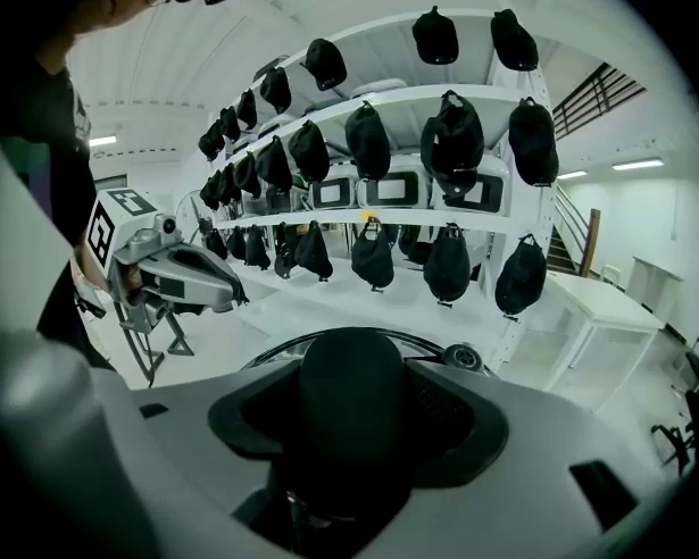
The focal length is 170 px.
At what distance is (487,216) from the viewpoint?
16.14 inches

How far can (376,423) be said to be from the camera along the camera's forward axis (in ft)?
0.230

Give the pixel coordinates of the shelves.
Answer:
[406,93]

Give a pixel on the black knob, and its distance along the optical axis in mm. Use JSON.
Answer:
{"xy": [352, 398], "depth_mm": 79}

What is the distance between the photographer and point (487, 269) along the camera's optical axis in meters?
0.880

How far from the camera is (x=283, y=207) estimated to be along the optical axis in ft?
3.169

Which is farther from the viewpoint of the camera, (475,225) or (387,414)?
(475,225)

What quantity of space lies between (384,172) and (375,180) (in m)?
0.042

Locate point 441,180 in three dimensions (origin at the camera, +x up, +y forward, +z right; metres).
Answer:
(0.285, 0.412, 0.263)

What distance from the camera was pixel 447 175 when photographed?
40.4 cm

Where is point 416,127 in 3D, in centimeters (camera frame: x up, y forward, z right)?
(71.1, 60.9, 31.2)

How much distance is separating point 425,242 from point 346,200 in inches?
33.97

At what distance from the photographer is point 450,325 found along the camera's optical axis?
0.611 m

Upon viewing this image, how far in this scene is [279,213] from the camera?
998mm

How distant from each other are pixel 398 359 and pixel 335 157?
53.24 inches

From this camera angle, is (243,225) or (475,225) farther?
(243,225)

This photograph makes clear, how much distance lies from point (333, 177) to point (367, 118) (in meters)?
0.444

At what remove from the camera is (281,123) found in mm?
781

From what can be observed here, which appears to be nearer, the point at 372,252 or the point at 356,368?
the point at 356,368
